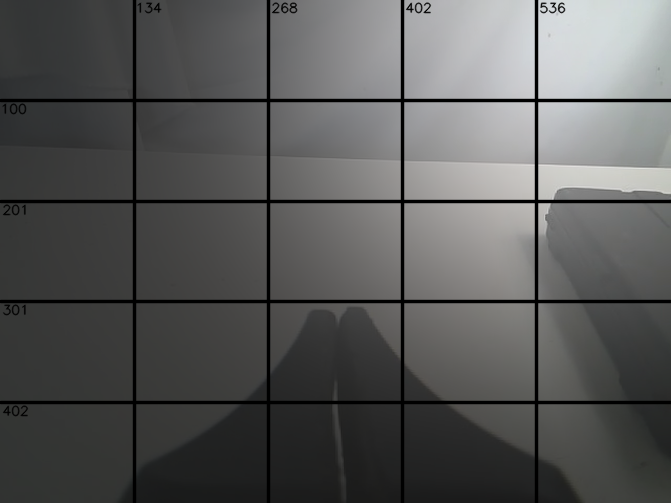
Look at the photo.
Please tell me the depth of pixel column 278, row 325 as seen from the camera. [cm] 40.7 centimeters
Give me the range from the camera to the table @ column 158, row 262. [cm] 47.7 centimeters
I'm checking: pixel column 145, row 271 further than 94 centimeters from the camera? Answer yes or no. no
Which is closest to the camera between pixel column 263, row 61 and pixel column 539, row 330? pixel column 539, row 330
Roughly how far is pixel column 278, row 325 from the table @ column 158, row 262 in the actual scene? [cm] 14.3 centimeters
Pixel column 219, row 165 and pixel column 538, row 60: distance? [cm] 46.7 centimeters
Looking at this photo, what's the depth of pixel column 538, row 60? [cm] 73.3 centimeters
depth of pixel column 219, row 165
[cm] 66.1 centimeters
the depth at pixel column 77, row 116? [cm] 75.7 centimeters
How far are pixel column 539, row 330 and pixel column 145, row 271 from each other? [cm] 33.7 centimeters
